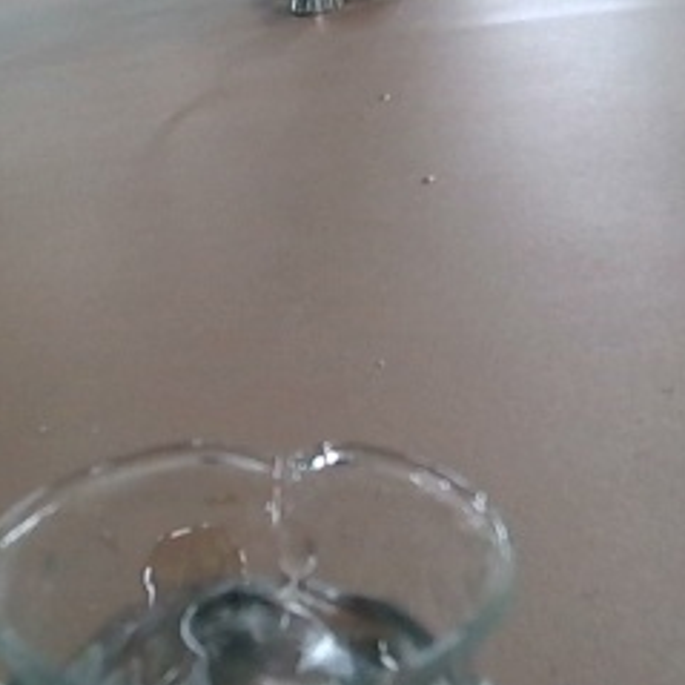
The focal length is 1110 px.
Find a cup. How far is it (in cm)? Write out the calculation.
Position in the image: (233, 634)
Endpoints: (14, 681), (472, 674)
Apparent size = √((472 − 14)² + (681 − 674)²) = 458 px
Physical size ≈ 4.8 cm
Depth = focal length × physical size / apparent size = 1110 × 4.8 / 458 = 11.6 cm
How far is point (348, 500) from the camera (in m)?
0.157
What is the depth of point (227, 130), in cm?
53.1
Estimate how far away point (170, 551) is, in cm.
14.6
